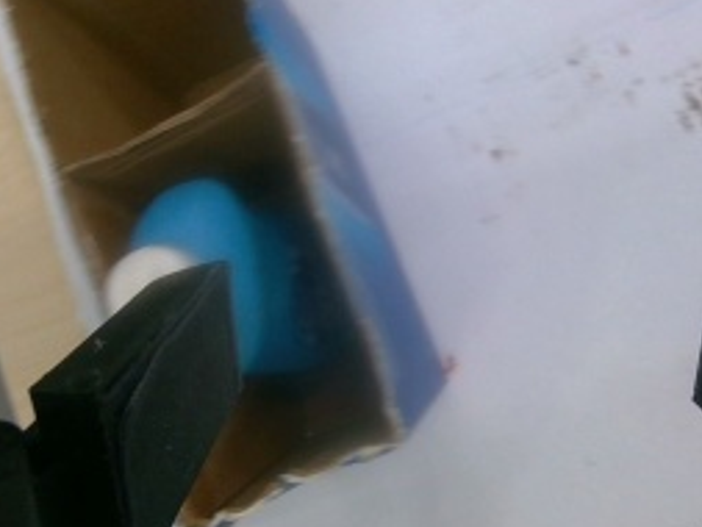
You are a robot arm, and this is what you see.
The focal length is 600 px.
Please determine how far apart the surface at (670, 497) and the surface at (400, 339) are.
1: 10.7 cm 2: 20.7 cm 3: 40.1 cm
2
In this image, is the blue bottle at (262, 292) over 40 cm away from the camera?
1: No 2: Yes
1
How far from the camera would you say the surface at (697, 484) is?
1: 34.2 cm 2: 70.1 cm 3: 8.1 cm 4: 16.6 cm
1
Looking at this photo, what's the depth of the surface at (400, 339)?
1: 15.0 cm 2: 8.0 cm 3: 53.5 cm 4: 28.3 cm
4
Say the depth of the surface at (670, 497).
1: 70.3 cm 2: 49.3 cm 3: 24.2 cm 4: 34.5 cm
4
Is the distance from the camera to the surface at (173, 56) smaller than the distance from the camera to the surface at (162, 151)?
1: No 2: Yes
1
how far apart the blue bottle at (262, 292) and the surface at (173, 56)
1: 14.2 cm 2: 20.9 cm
2
